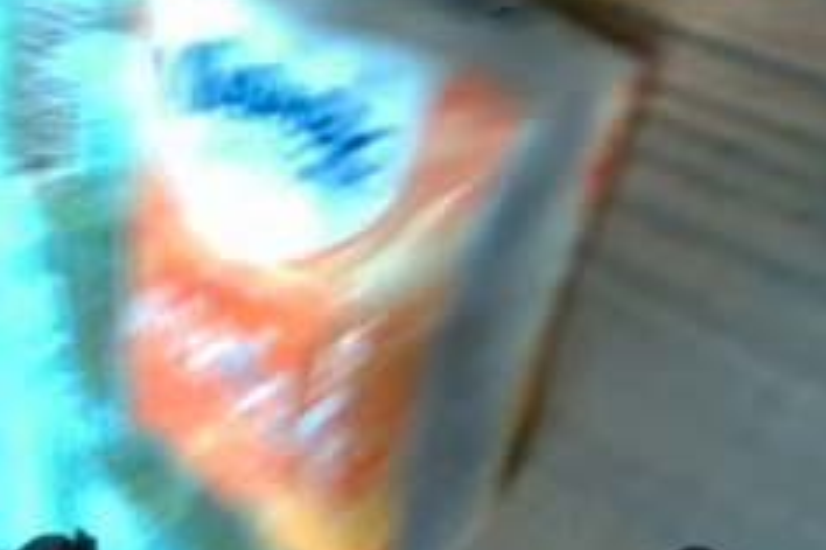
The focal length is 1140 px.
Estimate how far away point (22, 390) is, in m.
0.171
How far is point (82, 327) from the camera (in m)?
0.160
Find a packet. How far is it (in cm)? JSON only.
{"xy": [383, 113], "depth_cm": 10.6}
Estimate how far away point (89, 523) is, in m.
0.174
